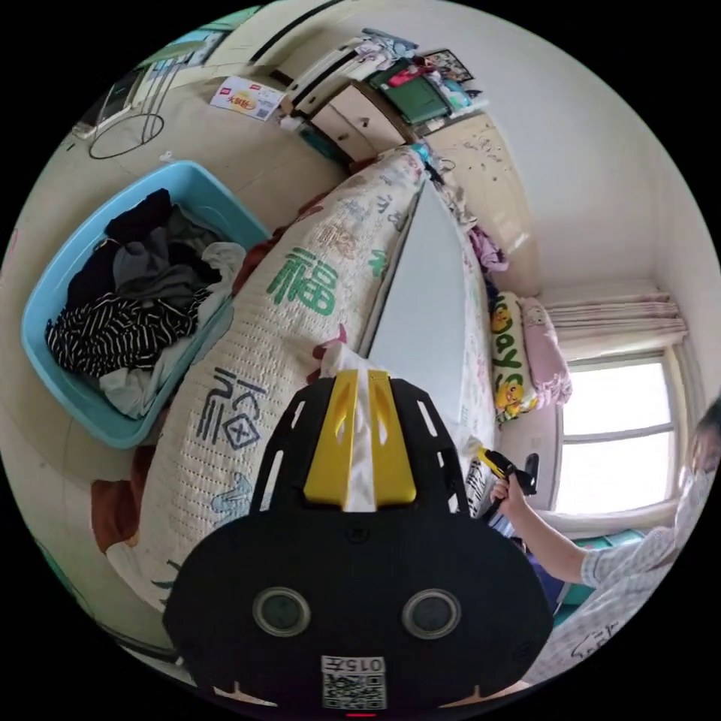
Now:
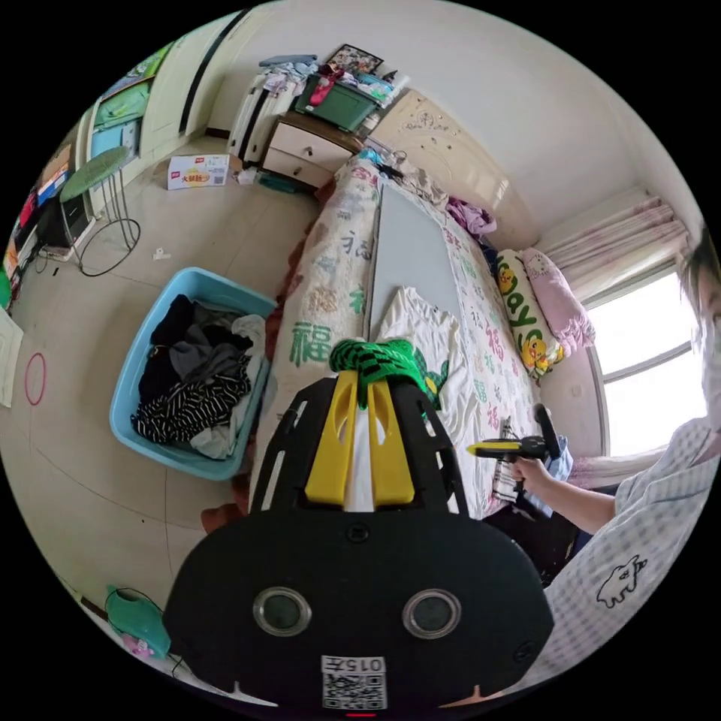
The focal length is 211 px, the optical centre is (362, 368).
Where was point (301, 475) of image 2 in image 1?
on the gripper
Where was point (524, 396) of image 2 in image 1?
[490, 436]
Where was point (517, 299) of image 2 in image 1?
[507, 340]
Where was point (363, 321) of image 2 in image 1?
[378, 288]
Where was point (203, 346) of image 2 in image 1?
[159, 258]
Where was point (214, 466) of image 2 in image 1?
[119, 424]
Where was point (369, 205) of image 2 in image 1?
[410, 186]
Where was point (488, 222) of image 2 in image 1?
[501, 261]
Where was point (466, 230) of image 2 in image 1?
[478, 261]
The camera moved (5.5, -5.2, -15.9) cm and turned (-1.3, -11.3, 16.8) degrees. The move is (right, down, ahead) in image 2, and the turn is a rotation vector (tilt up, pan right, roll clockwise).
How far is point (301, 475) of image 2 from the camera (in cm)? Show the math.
In image 1: it moves with the camera, so can't triangulate
Depth by eye ≈ 6.6 cm
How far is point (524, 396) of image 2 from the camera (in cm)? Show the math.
In image 1: (490, 436)
Lens distortion: too large to triangulate
Depth by eye ≈ 114.9 cm
